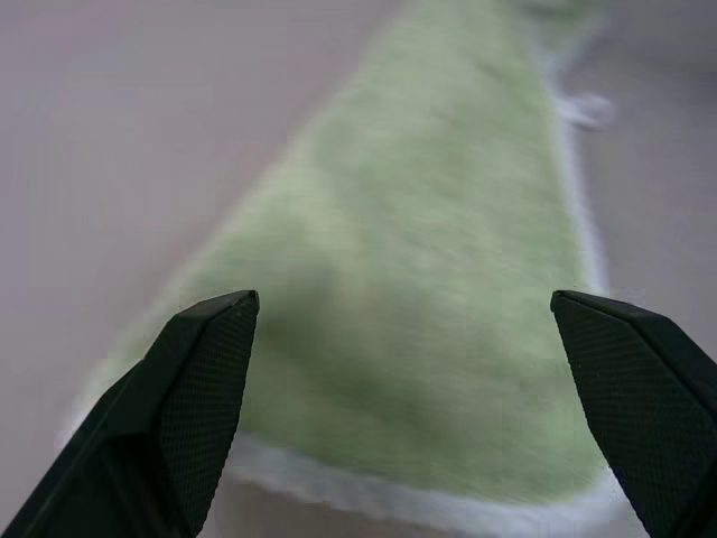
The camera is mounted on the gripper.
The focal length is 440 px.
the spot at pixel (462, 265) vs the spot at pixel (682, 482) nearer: The spot at pixel (682, 482)
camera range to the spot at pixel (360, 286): 172 millimetres
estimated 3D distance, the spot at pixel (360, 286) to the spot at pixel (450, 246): 49 millimetres
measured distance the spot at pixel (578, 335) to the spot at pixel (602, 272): 135 millimetres
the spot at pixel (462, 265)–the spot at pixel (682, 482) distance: 130 millimetres
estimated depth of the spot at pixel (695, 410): 62 millimetres
